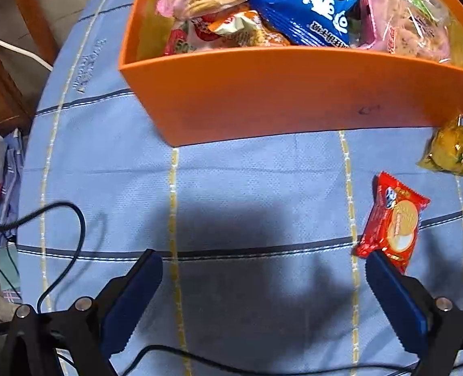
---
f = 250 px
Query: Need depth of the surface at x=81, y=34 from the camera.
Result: about 26.6 centimetres
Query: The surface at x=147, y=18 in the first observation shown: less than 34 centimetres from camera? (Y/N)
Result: Y
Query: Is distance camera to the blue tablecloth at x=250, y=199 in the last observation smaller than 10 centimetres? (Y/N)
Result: N
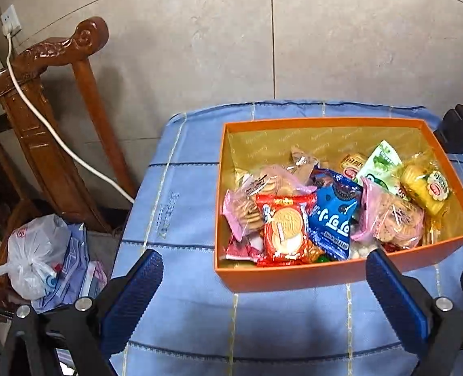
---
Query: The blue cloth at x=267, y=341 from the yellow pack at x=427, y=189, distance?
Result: about 28.4 centimetres
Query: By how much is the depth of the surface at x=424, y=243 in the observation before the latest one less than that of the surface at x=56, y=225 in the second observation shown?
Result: 44.0 centimetres
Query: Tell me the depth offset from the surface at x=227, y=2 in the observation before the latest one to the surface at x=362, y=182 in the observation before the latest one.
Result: about 7.0 centimetres
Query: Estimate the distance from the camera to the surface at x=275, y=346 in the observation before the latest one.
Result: about 18.4 centimetres
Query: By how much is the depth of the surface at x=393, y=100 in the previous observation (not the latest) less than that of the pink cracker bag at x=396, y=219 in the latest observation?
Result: 7.6 centimetres
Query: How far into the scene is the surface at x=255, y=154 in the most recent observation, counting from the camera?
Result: about 41.1 centimetres
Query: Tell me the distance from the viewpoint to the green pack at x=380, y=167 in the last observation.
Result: about 28.4 centimetres
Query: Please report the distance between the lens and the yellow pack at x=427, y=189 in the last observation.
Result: about 23.5 centimetres
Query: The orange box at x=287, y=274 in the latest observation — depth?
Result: about 24.4 centimetres
